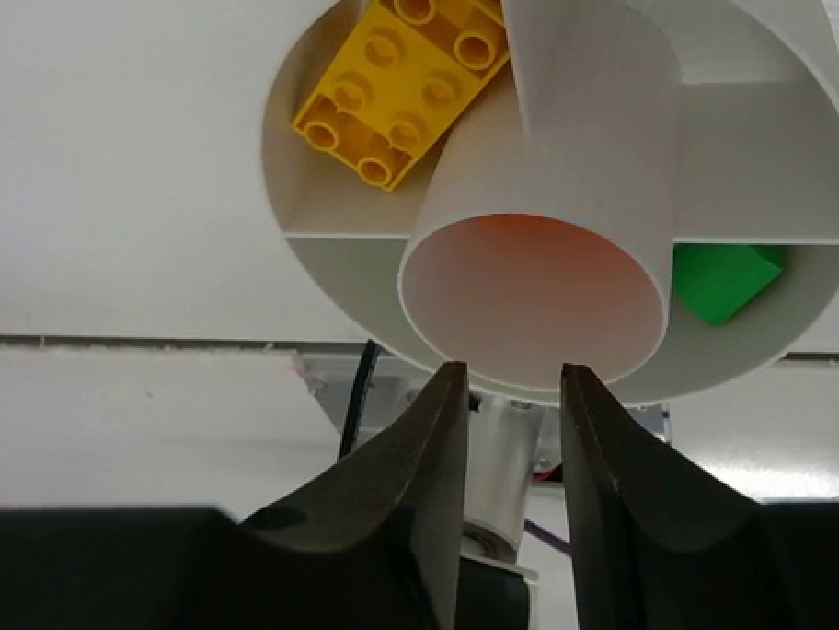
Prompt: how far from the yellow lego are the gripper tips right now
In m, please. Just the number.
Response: 0.077

